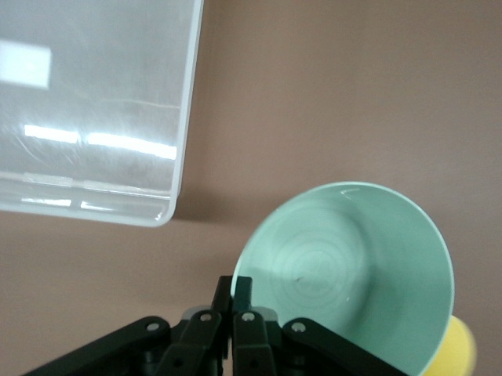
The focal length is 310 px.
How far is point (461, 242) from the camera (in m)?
0.34
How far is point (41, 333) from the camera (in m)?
0.29
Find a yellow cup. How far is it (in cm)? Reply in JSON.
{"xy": [456, 356], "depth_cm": 25.8}
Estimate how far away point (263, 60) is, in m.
0.30
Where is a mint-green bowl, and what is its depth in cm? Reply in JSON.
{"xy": [349, 258], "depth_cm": 21.3}
